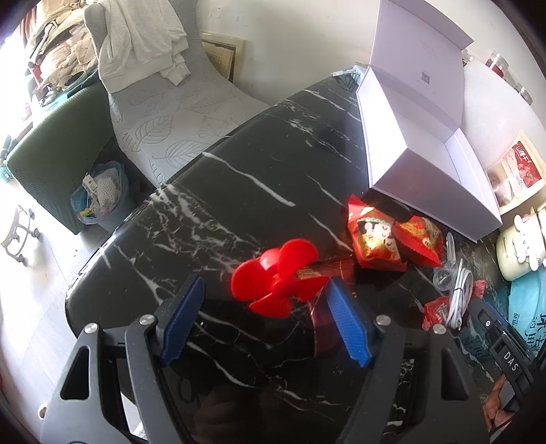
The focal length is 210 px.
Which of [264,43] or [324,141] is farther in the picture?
[264,43]

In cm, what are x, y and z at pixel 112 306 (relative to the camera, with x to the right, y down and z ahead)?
(-10.1, 5.8, 10.2)

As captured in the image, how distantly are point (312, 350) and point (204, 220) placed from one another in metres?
0.114

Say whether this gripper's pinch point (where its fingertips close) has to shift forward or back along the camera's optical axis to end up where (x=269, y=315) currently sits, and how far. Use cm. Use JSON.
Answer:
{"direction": "back", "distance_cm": 1.9}

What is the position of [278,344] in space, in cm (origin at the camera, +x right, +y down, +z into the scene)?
(0.8, 7.7, 11.2)

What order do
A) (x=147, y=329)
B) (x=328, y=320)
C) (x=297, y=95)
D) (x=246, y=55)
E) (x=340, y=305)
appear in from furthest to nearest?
(x=246, y=55) → (x=297, y=95) → (x=328, y=320) → (x=340, y=305) → (x=147, y=329)

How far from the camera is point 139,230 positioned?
0.425 ft

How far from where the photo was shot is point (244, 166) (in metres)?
0.169

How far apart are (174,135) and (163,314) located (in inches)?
23.12

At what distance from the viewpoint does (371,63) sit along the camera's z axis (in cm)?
23.3

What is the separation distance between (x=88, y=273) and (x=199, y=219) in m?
0.096

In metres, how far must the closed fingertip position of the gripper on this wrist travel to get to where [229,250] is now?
0.028

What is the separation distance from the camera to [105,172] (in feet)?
2.052

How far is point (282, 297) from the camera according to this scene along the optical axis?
0.344ft

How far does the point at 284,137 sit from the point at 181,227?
128 millimetres

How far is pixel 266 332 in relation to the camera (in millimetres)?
115

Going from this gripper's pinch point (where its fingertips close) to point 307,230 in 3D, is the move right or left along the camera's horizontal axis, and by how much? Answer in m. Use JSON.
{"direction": "right", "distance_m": 0.031}

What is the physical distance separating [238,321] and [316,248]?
73 mm

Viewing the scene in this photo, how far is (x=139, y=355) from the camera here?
49 millimetres

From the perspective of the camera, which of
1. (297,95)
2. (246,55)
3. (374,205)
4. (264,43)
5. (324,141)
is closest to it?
(374,205)

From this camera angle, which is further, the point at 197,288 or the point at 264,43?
the point at 264,43

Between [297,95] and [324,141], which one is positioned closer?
[324,141]

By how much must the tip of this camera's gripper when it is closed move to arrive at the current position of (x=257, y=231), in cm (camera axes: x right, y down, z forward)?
(-0.6, -2.6, 1.4)

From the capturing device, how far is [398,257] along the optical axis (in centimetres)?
12.3

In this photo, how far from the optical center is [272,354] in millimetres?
109

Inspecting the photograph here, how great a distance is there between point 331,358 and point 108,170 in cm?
88.1

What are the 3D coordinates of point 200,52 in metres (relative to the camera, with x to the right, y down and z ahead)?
(-0.249, -0.633, 0.583)
